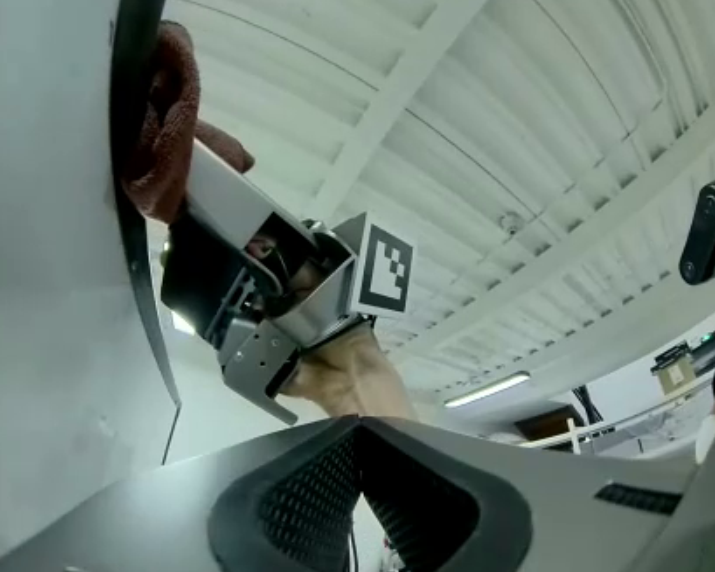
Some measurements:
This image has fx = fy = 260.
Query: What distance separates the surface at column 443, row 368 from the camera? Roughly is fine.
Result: approx. 3.1m
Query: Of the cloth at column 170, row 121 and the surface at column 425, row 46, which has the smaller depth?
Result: the cloth at column 170, row 121
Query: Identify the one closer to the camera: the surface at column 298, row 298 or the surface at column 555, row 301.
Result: the surface at column 298, row 298
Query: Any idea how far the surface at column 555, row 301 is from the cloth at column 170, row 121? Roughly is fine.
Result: approx. 2.6m
